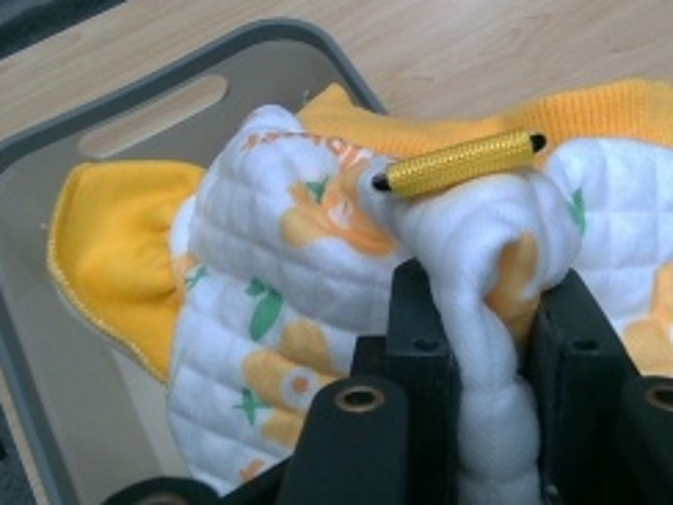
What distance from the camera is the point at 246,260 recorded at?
139mm

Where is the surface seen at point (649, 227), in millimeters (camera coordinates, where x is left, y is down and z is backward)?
(-66, -5, -118)

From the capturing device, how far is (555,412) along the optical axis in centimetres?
7.7

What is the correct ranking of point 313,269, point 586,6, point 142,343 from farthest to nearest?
point 586,6
point 142,343
point 313,269

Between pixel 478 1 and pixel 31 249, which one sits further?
pixel 478 1

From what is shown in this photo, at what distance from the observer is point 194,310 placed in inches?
5.78

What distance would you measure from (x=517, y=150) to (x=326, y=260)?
4.3 centimetres

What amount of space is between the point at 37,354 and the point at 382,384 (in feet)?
0.809

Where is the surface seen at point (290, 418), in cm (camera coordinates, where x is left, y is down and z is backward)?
(0.9, 3.4, -12.2)

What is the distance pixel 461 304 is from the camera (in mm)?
84

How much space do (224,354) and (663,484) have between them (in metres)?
0.097

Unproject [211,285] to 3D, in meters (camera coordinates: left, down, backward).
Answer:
(0.029, 0.008, -0.149)

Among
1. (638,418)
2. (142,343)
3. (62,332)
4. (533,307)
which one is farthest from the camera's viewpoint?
(62,332)

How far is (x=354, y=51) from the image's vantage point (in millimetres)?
414

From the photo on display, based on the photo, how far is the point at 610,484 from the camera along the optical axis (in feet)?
0.239

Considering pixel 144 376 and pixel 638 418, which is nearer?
pixel 638 418

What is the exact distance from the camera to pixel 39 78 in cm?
44.4

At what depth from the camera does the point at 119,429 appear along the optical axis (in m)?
0.306

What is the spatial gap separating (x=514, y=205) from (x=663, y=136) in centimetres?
6.9

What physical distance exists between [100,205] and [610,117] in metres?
0.136

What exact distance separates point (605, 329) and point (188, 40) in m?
0.418

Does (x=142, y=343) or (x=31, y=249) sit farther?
(x=31, y=249)

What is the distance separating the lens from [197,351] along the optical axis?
13.9cm
